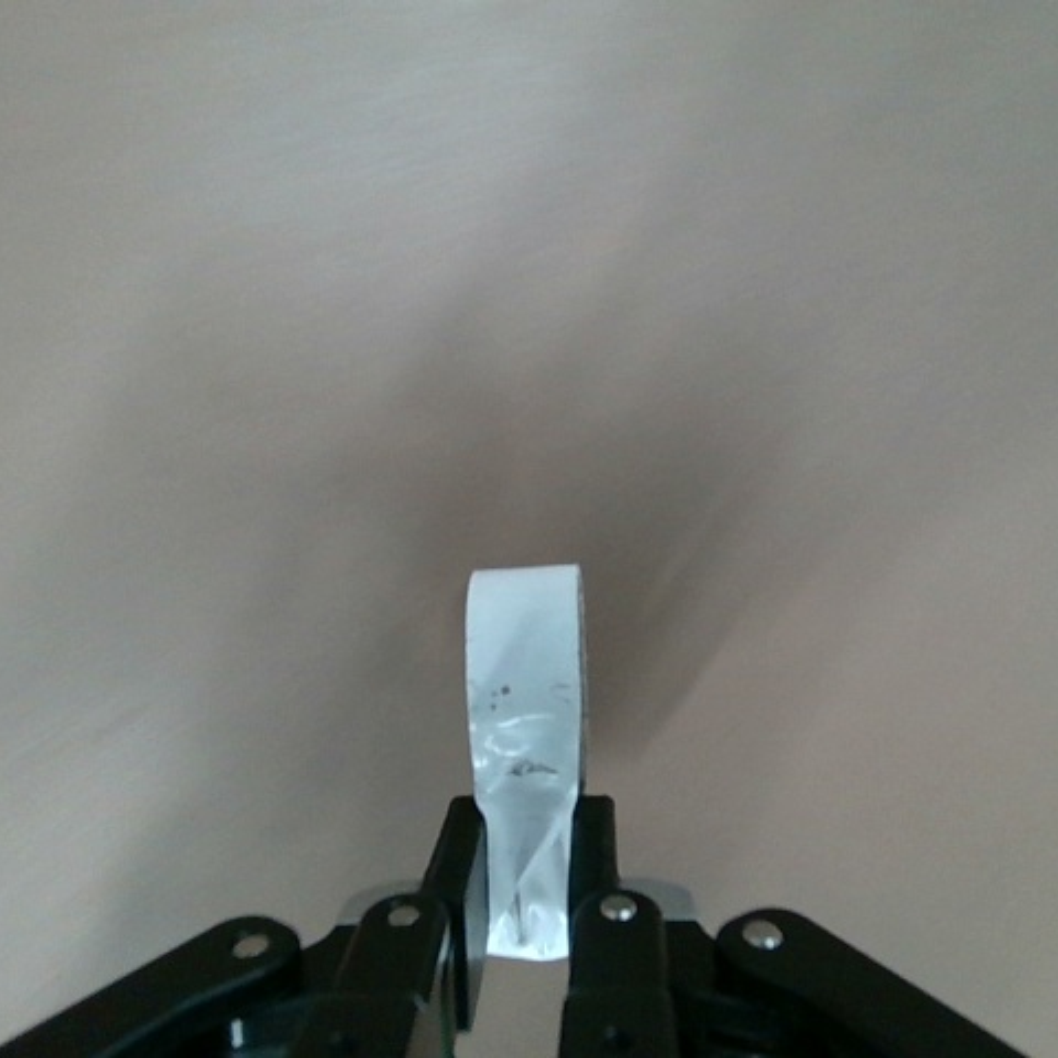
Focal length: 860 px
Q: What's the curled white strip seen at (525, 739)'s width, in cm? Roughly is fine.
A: 2 centimeters
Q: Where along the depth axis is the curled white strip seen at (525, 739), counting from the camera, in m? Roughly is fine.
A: 0.15 meters
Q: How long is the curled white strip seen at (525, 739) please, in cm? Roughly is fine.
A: 7 centimeters
